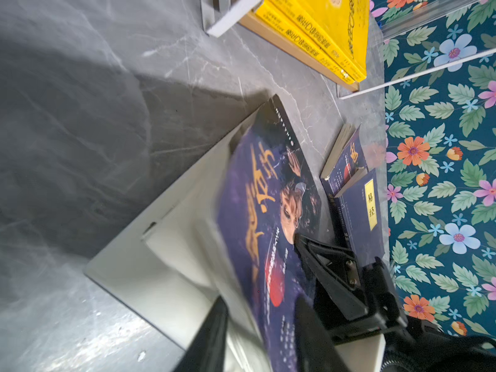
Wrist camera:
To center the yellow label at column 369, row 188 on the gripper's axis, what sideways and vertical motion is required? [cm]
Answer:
You'd move 20.6 centimetres to the right and 8.8 centimetres down.
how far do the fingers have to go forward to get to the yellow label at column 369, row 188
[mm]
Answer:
Roughly 289 millimetres ahead of the tips.
